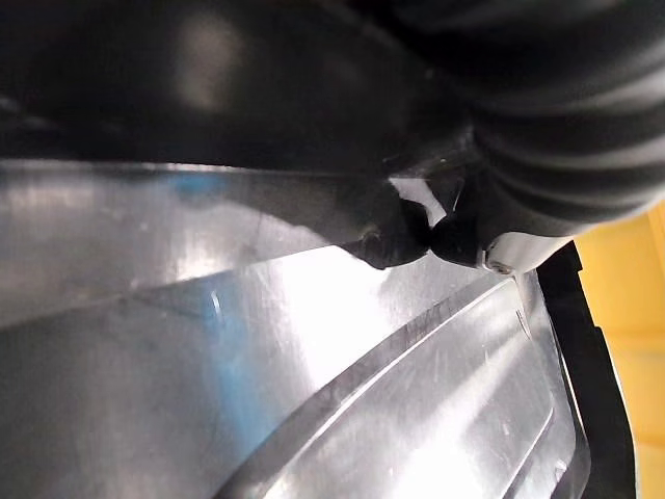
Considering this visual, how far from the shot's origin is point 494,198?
0.066 m

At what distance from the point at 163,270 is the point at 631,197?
85 millimetres

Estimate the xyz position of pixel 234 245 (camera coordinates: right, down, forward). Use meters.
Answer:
(-0.026, -0.004, 0.077)

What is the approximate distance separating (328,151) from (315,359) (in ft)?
0.178

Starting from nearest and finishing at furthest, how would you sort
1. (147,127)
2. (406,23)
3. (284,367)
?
(406,23)
(147,127)
(284,367)

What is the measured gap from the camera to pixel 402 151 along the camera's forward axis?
0.078 meters

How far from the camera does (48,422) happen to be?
4.9 cm

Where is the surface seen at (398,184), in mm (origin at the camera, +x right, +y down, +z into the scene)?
(19, -26, 105)

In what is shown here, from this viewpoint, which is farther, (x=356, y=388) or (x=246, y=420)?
(x=356, y=388)

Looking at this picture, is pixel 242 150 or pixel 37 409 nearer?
pixel 37 409

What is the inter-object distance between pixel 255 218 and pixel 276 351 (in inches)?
1.35

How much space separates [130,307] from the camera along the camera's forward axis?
0.204ft

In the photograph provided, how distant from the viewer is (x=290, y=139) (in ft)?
0.225

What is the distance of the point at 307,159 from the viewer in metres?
0.080

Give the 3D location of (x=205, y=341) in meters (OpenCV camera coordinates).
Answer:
(-0.030, 0.017, 0.069)

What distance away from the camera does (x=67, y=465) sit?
47mm

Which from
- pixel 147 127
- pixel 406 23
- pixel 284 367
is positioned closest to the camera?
pixel 406 23

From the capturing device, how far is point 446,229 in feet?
0.302

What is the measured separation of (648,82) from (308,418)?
3.33 inches

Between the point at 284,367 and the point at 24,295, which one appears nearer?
the point at 24,295

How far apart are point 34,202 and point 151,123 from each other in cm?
2.5

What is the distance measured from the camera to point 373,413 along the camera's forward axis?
9.2 cm

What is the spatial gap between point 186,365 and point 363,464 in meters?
0.055
